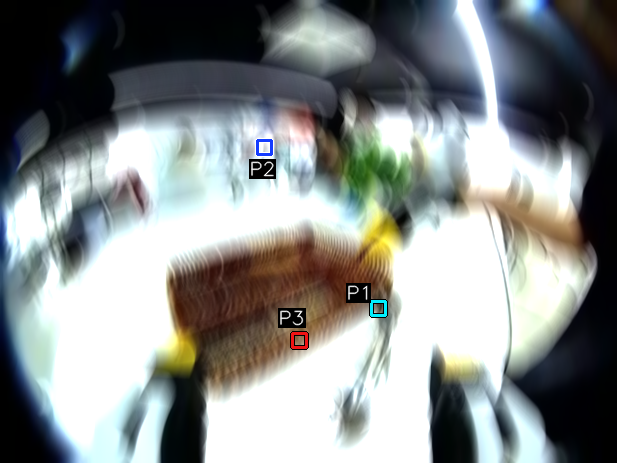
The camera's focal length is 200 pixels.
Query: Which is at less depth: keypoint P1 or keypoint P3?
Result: keypoint P3
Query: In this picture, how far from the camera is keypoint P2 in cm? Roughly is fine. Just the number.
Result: 408
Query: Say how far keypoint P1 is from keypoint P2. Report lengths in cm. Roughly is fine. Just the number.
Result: 464
